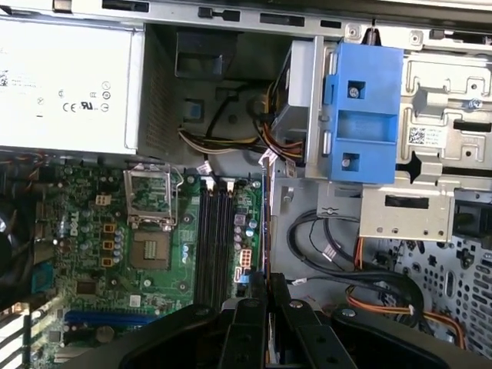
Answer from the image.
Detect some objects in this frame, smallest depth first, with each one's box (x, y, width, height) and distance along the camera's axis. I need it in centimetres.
1. blue plastic drive bracket: [324, 43, 80, 141], 18.1 cm
2. black cooling fan: [0, 198, 34, 112], 25.9 cm
3. black cable: [287, 210, 137, 117], 29.0 cm
4. black cable: [287, 276, 101, 17], 31.2 cm
5. black cable: [324, 218, 30, 45], 31.8 cm
6. green motherboard: [32, 166, 230, 202], 33.0 cm

